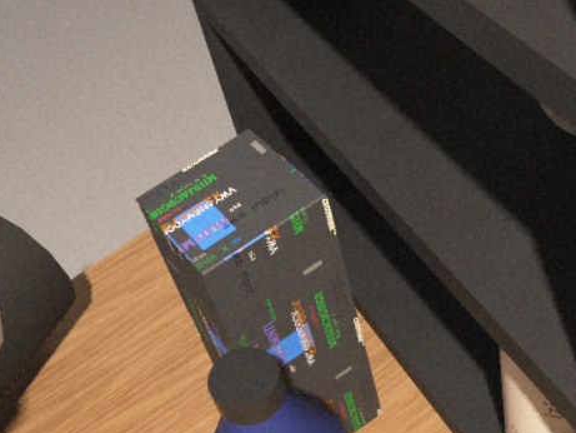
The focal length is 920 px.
Okay, pixel x=432, y=95 versus pixel x=429, y=290: which one's closer to the camera? Answer: Looks like pixel x=432, y=95.
distance from camera to the box seen at x=265, y=270, in cm? Answer: Around 44.6 centimeters.
At what distance from the camera does pixel x=235, y=120 appear, in cm? Answer: 71.5 centimeters.
distance camera pixel x=409, y=160
(Unit: cm) Answer: Estimated at 47.6 centimeters.
How far away from the viewer does pixel x=10, y=147 sit, in cm? Answer: Pixel x=10, y=147 sits about 191.5 centimeters away.
Tell me the distance from the camera to pixel x=566, y=341. (Unit: cm) Answer: About 38.3 centimeters.
If you stretched a string from pixel x=566, y=341 straight to the box seen at x=265, y=270, how long would it be, in cm? Answer: Around 14.2 centimeters, point to point.
what is distance of pixel x=340, y=339 to the camera
(Unit: cm) Answer: The camera is 51.1 centimeters from pixel x=340, y=339.
